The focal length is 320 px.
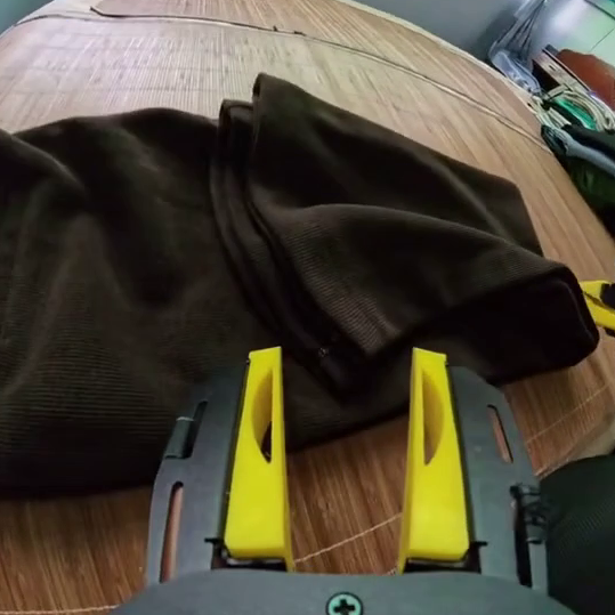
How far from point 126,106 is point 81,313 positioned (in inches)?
10.35

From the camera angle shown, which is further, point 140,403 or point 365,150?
point 365,150

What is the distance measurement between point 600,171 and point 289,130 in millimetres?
1162

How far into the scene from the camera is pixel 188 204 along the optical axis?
0.22m

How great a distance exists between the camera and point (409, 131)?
1.471 feet

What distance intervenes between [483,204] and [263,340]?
0.991 ft

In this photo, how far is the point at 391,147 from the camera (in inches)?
11.15

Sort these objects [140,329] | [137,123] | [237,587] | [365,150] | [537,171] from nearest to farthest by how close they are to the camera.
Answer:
[237,587] < [140,329] < [137,123] < [365,150] < [537,171]

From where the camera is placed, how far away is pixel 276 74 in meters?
0.40

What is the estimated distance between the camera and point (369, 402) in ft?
0.64

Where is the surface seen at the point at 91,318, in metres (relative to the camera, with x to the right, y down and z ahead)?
(-0.119, 0.002, 0.158)

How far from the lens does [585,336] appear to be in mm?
262

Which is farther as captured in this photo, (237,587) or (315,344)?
(315,344)

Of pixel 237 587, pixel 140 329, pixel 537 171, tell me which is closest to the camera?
pixel 237 587

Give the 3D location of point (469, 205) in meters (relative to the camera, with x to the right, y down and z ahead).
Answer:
(0.167, -0.113, 0.309)

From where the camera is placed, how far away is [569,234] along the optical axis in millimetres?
565

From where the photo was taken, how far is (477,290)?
0.23m

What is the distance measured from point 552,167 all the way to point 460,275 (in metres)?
0.96

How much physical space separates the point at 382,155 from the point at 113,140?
0.736ft

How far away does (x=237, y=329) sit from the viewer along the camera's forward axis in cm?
19.4

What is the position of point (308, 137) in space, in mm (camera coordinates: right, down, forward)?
(-2, -140, 249)

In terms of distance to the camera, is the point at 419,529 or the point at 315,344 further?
the point at 315,344

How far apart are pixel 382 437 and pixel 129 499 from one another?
0.16 metres
